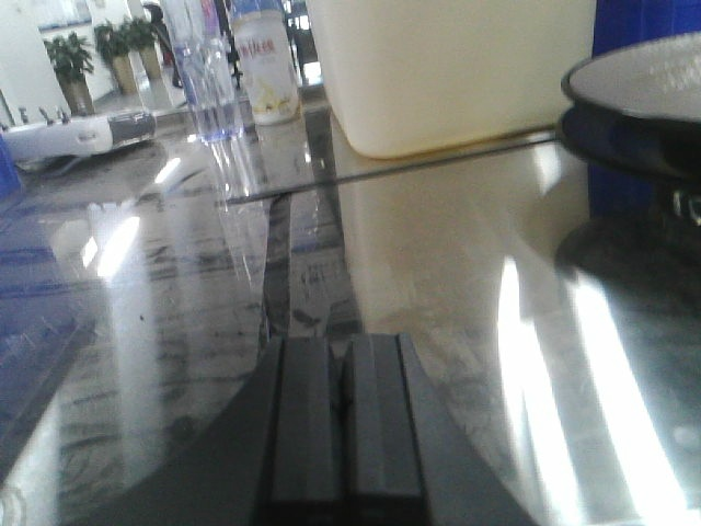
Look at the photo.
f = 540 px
Question: Looking at this photo, is the spot at (317,320) farther from the camera than the spot at (88,133)? (Y/N)
Answer: N

Question: How far is the spot at (423,407) from where the picture was taken? I need it in centimeters. Reply in plain English.
Answer: The distance between the lens and the spot at (423,407) is 8.8cm.

Question: Could you figure out which of the spot at (234,103) and the spot at (161,347) is farther away? Reply in plain English.
Answer: Of the spot at (234,103) and the spot at (161,347), the more distant from the viewpoint is the spot at (234,103).

